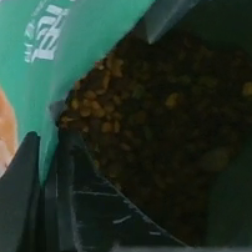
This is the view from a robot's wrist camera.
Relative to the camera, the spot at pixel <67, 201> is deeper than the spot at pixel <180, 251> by 5.9 cm.
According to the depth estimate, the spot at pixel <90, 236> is 8.0 cm from the camera.
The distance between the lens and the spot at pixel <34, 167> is 11.3 cm.
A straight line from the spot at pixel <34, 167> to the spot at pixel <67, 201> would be 2.1 cm long.
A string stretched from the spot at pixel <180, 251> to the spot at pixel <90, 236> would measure 4.6 cm.
